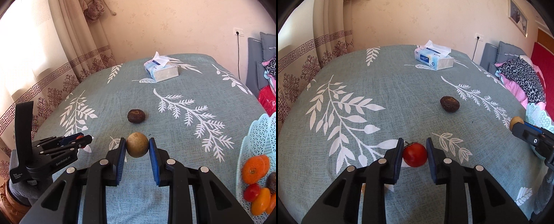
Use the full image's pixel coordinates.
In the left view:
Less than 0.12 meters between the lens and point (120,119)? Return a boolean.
false
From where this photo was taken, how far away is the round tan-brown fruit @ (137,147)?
It's roughly 11.0 centimeters from the lens.
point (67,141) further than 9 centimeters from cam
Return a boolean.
true
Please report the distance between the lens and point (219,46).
That's 81.1 centimeters.
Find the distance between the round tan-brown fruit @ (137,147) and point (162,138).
Estimated: 10.8 centimeters.
